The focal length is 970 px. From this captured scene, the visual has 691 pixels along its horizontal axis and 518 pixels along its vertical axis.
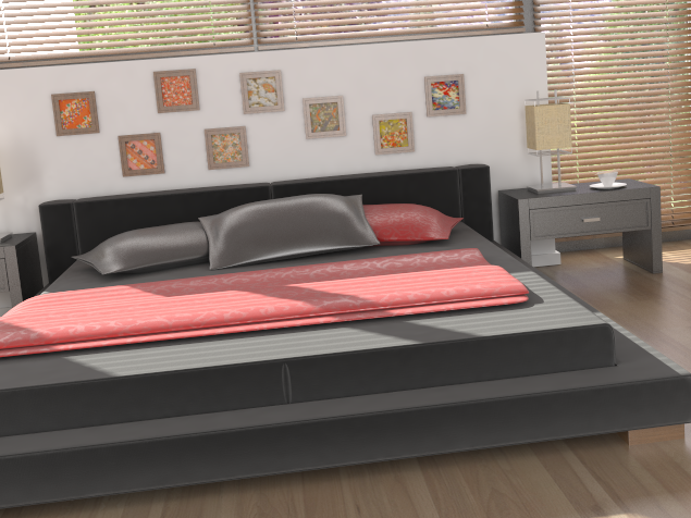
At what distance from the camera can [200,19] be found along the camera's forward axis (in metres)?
4.92

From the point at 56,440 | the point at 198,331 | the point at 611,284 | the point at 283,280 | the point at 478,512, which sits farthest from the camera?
the point at 611,284

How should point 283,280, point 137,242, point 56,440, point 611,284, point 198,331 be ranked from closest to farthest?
point 56,440
point 198,331
point 283,280
point 137,242
point 611,284

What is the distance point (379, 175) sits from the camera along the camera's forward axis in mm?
4675

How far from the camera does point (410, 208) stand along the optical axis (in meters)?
4.29

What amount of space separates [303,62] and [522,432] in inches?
106

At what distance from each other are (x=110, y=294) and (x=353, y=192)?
4.98 feet

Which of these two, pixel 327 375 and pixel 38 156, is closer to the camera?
pixel 327 375

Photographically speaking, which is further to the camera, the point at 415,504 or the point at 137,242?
the point at 137,242

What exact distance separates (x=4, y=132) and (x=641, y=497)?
3533mm

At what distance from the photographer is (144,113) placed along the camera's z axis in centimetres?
471

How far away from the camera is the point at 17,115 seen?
4670mm

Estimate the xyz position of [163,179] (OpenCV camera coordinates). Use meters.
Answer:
(-0.89, -0.39, 4.78)

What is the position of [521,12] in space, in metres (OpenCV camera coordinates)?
(0.93, -1.31, 5.04)

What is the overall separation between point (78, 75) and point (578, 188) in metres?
2.47

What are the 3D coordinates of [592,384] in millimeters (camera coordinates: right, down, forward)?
(660, 336, 2555)

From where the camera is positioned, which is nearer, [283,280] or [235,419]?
[235,419]

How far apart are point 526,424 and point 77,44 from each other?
3.40m

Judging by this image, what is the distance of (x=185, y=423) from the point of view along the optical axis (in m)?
2.55

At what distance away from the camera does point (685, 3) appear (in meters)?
5.12

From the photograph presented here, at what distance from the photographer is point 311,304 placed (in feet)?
9.87

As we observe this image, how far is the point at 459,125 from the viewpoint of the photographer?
4849mm

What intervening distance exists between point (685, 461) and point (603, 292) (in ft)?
6.32
